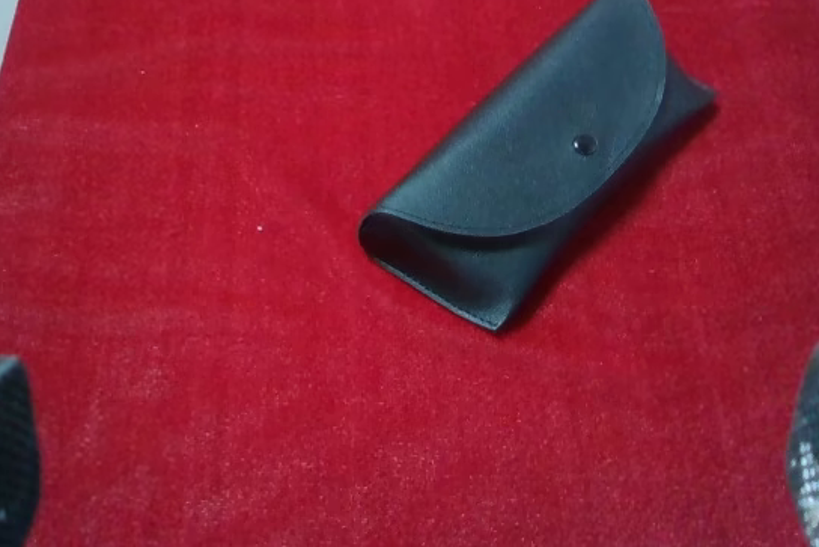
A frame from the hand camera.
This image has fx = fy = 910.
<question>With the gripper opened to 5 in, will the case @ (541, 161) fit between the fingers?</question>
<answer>Yep</answer>
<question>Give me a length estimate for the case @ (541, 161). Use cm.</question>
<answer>Roughly 15.6 cm</answer>
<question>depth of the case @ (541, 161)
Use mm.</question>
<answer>Roughly 381 mm</answer>
